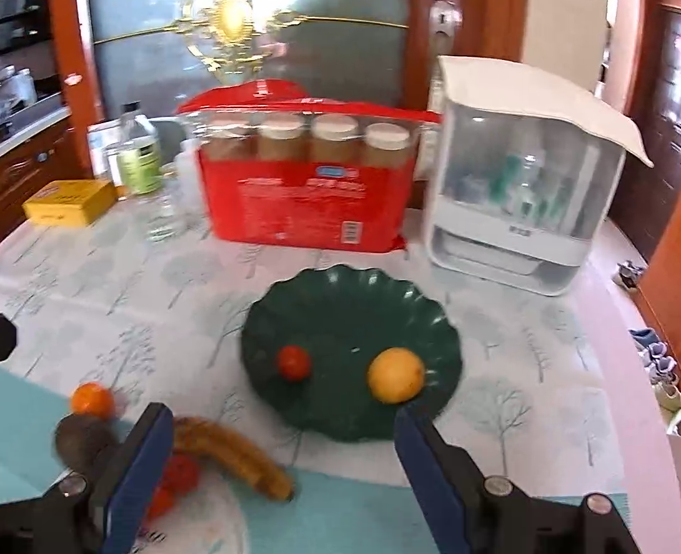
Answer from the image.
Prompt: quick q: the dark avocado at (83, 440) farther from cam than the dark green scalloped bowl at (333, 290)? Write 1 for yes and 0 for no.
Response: 0

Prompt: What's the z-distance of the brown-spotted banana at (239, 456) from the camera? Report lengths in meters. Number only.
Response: 0.282

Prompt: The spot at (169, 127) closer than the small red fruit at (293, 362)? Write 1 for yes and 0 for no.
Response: 0

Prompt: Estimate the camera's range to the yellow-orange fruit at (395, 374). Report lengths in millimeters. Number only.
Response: 348

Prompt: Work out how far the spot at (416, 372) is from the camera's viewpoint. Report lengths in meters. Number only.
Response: 0.348

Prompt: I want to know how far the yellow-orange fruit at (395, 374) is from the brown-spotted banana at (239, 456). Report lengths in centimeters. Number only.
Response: 15.9

